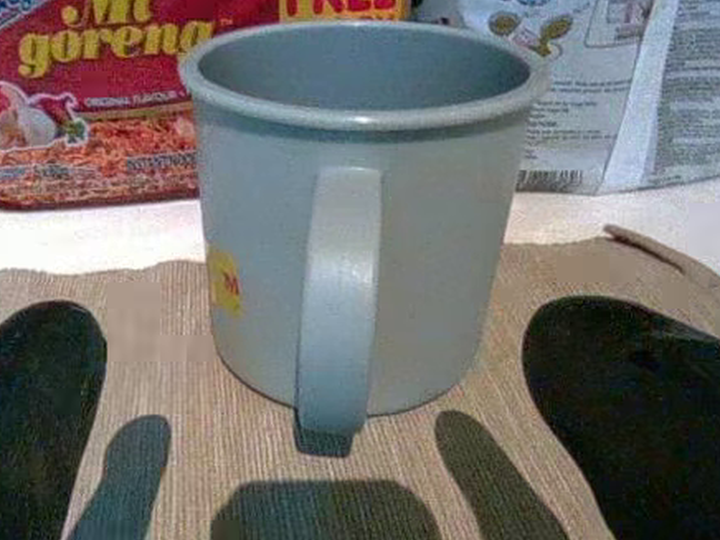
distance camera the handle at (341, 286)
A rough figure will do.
113 mm

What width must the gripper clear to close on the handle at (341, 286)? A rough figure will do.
12 mm

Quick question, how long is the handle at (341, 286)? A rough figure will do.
48 mm

